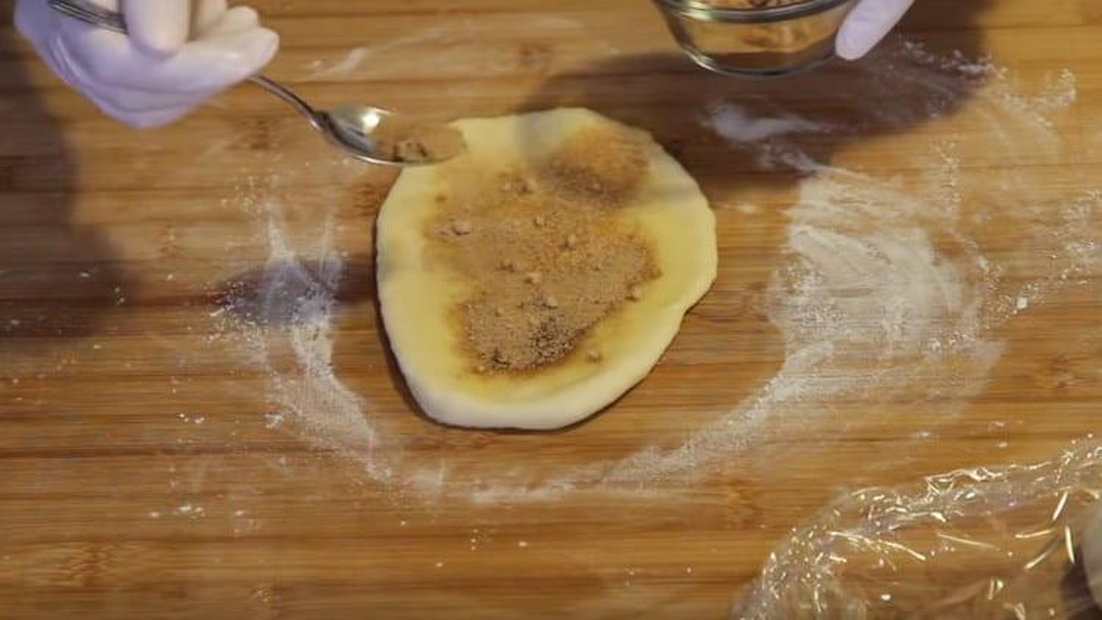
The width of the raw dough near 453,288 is 12 cm.
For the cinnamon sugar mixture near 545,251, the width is 8 cm.
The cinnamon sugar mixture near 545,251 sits 69 cm from the camera.
